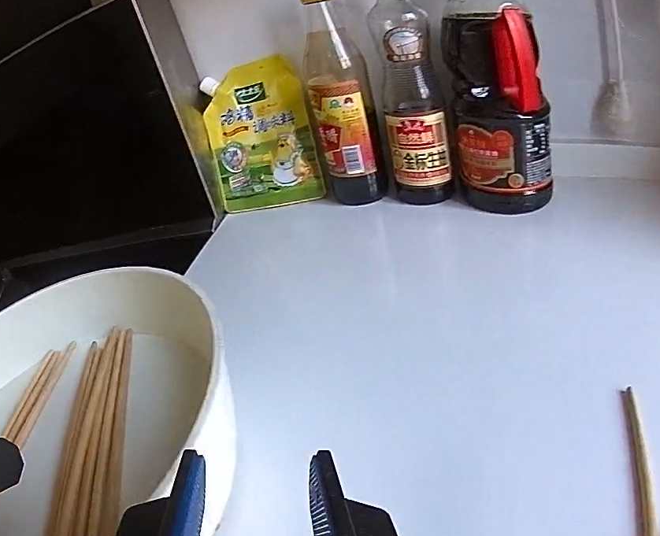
(1) The spot at column 439, row 398 or the spot at column 311, row 291: which one is farther away from the camera?
Solution: The spot at column 311, row 291.
(2) Quick one: the spot at column 620, row 142 or the spot at column 320, row 413, which is farther out from the camera?
Solution: The spot at column 620, row 142.
(3) What's the spatial distance between the spot at column 100, row 21 and the spot at column 380, row 415? In millimetres, please.
Solution: 478 mm.
(4) nearer the camera? the spot at column 100, row 21 or the spot at column 610, row 372
Solution: The spot at column 610, row 372.
(5) Distance from the spot at column 610, row 372 to the spot at column 320, row 413? In millimetres, please.
Solution: 195 mm.
(6) Check whether the distance from the camera to the spot at column 380, row 415 is below 360 mm. Reply YES or NO.
Solution: YES.
